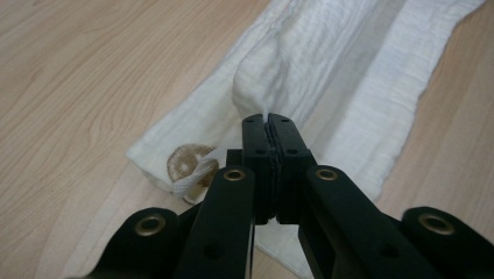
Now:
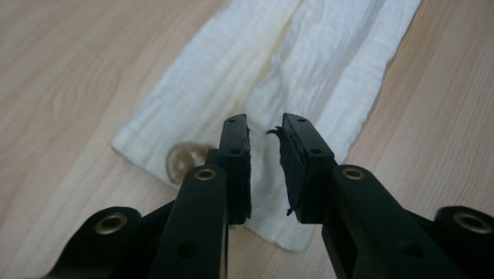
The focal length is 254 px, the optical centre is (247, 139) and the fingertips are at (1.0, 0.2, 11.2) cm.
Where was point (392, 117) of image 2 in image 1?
[427, 153]
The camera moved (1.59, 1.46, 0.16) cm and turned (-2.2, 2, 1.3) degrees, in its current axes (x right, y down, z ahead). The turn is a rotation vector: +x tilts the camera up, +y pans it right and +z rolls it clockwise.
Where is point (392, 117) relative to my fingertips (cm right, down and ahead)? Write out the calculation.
In image 1: (427, 153)
Lens distortion: small
Corrected for the turn = (427, 153) rotated by (2.2, -2, -1.3) degrees = (414, 139)
Disparity in x = 414 - 392 = 22 px
Pixels from centre = 414 - 247 = 167 px
Depth = (focal length * move right - pixels from centre * move ahead) / disparity = (254 * 1.59 - 167 * 0.16) / 22 = (403.86 - 26.72) / 22 = 377.14 / 22 = 17.1 cm
Right of the camera = (x - centre x) * depth / focal length = (392 - 247) * 17.1 / 254 = 9.8 cm
Down from the camera = (y - centre y) * depth / focal length = (117 - 139) * 17.1 / 254 = -1.5 cm
Offset = (right, down, depth) - fingertips = (9.8, -1.5, 17.1) - (1.0, 0.2, 11.2) = (8.8, -1.7, 5.9) cm
Would the fingertips close on that exact spot? no
